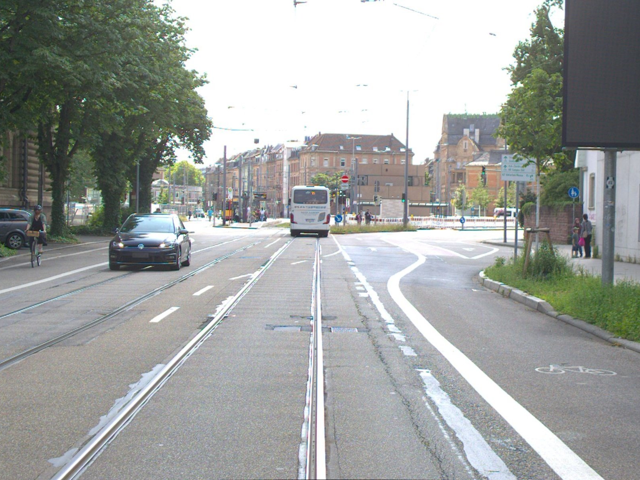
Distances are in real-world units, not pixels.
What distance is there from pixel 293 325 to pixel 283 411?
8227 millimetres

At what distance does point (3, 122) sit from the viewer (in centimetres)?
4366

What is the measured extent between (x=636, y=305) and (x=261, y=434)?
11875 millimetres

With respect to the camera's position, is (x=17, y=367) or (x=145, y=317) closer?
(x=17, y=367)

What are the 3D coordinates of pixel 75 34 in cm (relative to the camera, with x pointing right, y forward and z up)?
(-728, 4070, 606)

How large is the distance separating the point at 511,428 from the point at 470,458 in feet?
4.58

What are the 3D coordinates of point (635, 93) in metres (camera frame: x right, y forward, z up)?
(5.65, 24.51, 2.60)

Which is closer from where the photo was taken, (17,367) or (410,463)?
(410,463)

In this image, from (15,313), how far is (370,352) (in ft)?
22.9

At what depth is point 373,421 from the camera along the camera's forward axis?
1028 cm

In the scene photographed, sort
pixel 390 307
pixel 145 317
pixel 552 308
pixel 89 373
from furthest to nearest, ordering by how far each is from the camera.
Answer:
pixel 552 308 > pixel 390 307 > pixel 145 317 > pixel 89 373

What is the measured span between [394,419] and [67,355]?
4.95m

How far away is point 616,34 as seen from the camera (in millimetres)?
24507

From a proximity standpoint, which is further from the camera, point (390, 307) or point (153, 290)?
point (153, 290)

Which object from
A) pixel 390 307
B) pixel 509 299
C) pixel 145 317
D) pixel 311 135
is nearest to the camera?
pixel 145 317

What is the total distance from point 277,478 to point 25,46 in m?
36.5

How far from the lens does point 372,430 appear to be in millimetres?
9915

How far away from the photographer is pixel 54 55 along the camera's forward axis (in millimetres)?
39701

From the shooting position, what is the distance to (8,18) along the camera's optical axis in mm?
39786

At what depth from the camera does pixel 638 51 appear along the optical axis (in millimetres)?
24477

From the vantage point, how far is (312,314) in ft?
68.8

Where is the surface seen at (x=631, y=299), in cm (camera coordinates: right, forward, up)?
(459, 2015, -87)

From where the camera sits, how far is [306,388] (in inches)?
477
